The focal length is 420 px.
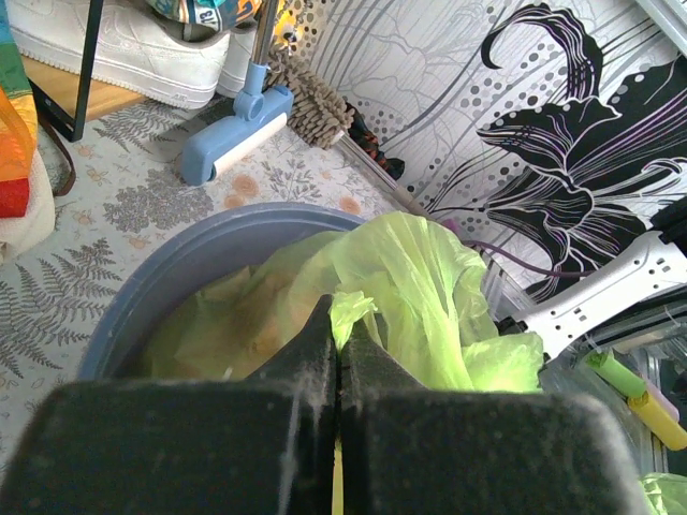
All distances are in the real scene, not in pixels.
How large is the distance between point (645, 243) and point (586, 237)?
1.027ft

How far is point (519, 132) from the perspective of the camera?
0.72 m

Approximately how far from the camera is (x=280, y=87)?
64.5 cm

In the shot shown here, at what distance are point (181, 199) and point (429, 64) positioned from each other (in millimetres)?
486

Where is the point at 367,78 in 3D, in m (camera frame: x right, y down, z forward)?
(0.046, -0.354, 0.794)

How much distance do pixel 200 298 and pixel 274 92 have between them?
49.7cm

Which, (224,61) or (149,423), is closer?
(149,423)

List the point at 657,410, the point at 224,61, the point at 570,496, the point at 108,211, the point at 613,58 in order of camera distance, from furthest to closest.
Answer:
the point at 657,410
the point at 613,58
the point at 224,61
the point at 108,211
the point at 570,496

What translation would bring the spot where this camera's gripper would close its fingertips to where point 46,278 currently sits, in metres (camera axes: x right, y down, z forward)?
(-0.288, -0.002, 0.254)

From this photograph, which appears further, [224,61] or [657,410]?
[657,410]

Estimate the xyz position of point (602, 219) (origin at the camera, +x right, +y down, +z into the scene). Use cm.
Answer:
(45.6, -7.9, 72.8)

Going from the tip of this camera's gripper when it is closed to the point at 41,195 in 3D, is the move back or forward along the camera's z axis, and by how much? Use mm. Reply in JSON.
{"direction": "forward", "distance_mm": 257}

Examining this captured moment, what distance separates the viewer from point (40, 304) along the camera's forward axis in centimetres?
39.0

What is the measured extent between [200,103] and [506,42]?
48.0 centimetres

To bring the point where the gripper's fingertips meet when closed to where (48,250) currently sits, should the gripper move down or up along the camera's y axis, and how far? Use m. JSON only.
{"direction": "up", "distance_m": 0.029}

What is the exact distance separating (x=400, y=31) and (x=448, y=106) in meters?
0.15

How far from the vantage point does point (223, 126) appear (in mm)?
545

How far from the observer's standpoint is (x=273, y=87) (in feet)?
2.13

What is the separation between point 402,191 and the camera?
763 millimetres

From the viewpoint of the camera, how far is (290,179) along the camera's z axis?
0.66m

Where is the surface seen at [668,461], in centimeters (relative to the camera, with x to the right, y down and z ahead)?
(66.9, 40.7, 85.1)

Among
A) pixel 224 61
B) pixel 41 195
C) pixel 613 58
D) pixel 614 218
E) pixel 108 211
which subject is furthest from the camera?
pixel 614 218

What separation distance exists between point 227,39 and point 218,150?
0.450 feet

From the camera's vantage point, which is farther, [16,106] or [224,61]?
[224,61]

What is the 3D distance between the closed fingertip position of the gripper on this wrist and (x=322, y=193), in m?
0.55

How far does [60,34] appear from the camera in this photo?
460 millimetres

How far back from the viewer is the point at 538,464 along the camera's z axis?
3.1 centimetres
